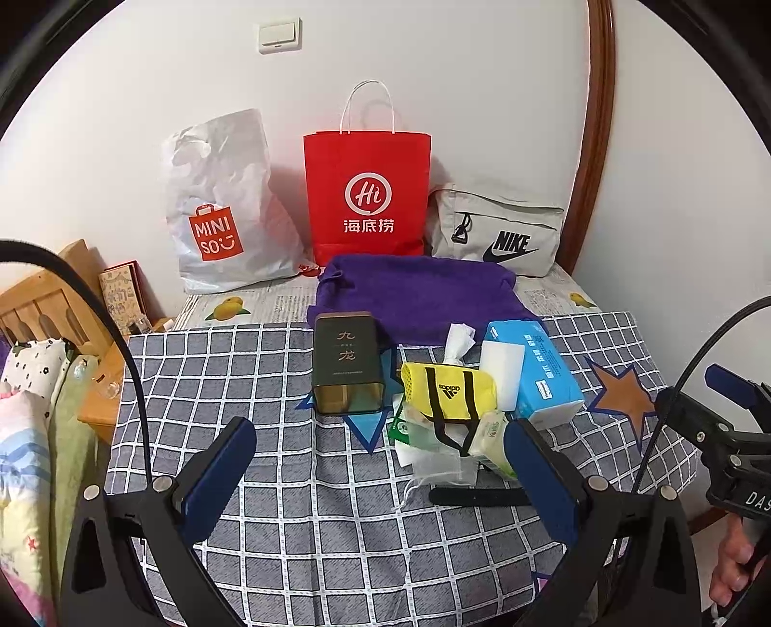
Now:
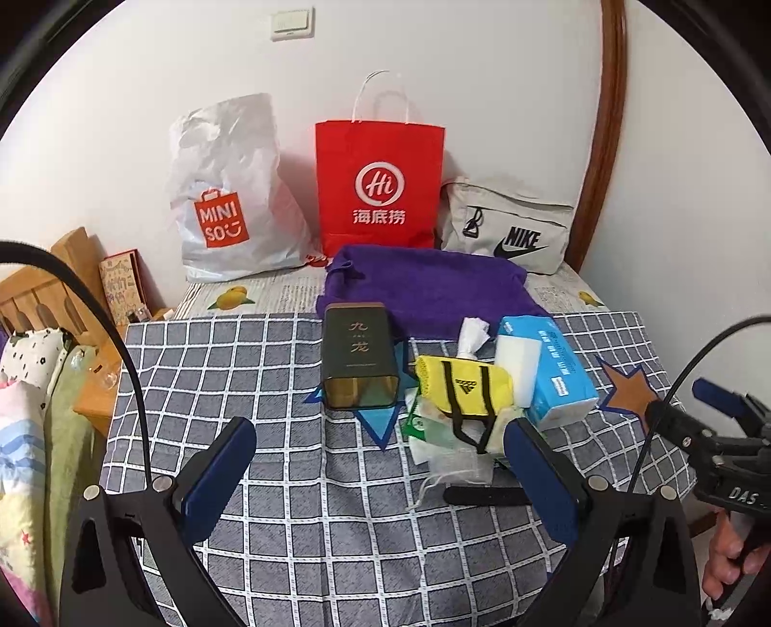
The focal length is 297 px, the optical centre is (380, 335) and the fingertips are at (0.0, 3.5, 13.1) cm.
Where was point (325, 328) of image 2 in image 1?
[316, 337]
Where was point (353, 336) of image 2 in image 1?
[341, 345]
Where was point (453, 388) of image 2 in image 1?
[436, 394]
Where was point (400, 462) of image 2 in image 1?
[386, 464]
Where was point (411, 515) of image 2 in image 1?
[397, 515]
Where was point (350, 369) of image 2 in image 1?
[338, 377]
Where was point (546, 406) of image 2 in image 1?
[529, 409]
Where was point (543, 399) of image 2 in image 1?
[527, 402]
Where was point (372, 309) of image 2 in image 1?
[360, 319]
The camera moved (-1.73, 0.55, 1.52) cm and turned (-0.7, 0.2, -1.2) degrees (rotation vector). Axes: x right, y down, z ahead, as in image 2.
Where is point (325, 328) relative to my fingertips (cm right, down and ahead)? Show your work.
In image 1: (316, 337)
Lens distortion: too large to triangulate
Depth ≈ 34.3 cm
Right of the camera = (x - centre x) * depth / focal length = (325 - 380) * 34.3 / 297 = -6.4 cm
Down from the camera = (y - centre y) * depth / focal length = (328 - 335) * 34.3 / 297 = -0.8 cm
Offset = (right, down, depth) - fingertips = (-6.4, -0.8, 34.3) - (0.0, 3.5, 13.1) = (-6.4, -4.3, 21.2) cm
If I closed now, would that point be between the fingertips? no
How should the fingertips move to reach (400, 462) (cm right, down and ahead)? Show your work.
In image 1: (386, 464)
Lens distortion: small
With the camera's turn undone = (386, 464) rotated by (0.7, -0.2, 1.2) degrees = (382, 460)
Disparity in x = 382 - 400 = -18 px
Pixels from centre = 382 - 380 = 2 px
Depth = (focal length * move right - pixels from centre * move ahead) / disparity = (297 * (-1.73) - 2 * 1.52) / (-18) = (-513.81 - 3.04) / (-18) = -516.85 / (-18) = 28.7 cm
Right of the camera ≈ 2.0 cm
Down from the camera ≈ 13.1 cm
Offset = (right, down, depth) - fingertips = (2.0, 13.1, 28.7) - (0.0, 3.5, 13.1) = (2.0, 9.6, 15.6) cm
If I closed now, would that point be between the fingertips? no
